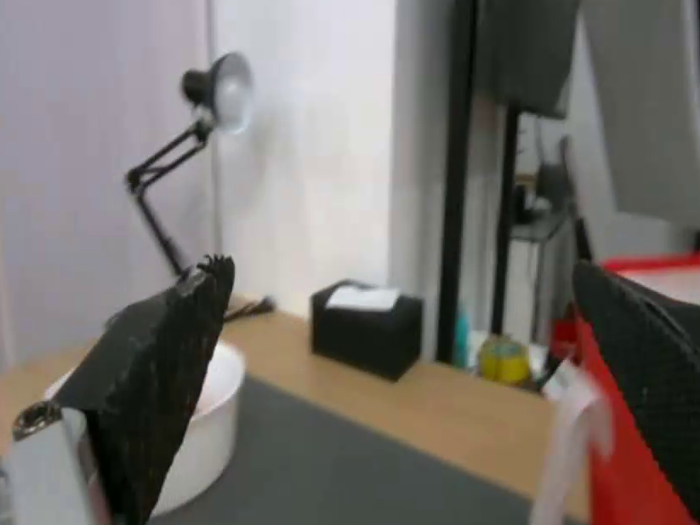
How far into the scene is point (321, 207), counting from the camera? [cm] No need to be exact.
97 cm
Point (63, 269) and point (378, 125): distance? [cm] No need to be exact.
93 cm
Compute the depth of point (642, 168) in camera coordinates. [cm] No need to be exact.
149 cm
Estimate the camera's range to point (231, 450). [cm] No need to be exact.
57 cm
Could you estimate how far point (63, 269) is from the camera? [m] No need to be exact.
1.16 m
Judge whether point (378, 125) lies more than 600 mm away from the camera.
Yes
